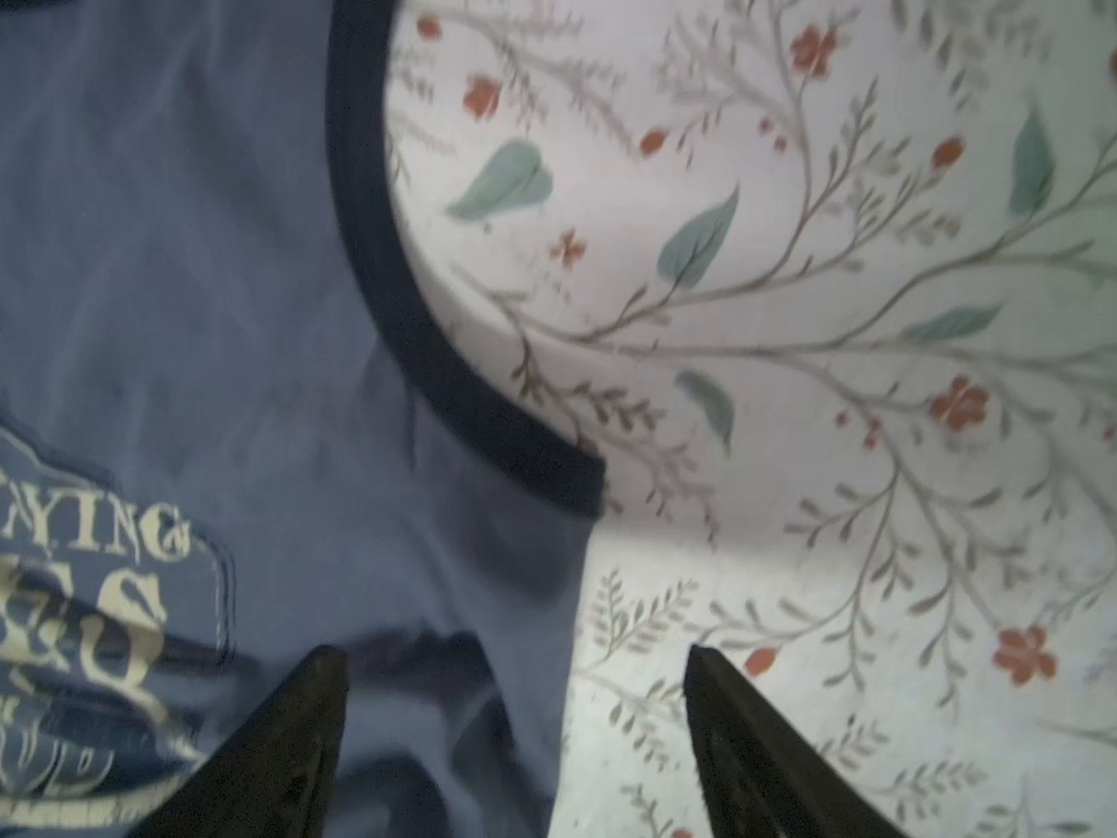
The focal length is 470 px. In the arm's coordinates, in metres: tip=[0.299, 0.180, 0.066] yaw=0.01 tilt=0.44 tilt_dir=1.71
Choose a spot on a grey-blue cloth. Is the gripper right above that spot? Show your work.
Grey-blue cloth: at (165, 487)
Spot straight below the gripper: (528, 578)
Gap right in the picture ≈ -0.116 m
Gap up in the picture ≈ 0.027 m
Picture right, in the arm's axes = (cos(yaw), sin(yaw)) = (cos(0.01), sin(0.01)) = (1.000, 0.010)
Picture up, in the arm's axes = (-sin(yaw), cos(yaw)) = (-0.010, 1.000)
Move = gap right × picture right + gap up × picture up = -0.116 × (1.000, 0.010) + 0.027 × (-0.010, 1.000) = (-0.116, 0.026) m
Target = tip + move = (0.299, 0.180) + (-0.116, 0.026) = (0.183, 0.206) m
Distance to move = √((-0.116)² + 0.026²) = 0.119 m
Lined up (within 0.02 m)? 0.119 ≥ 0.02, so no
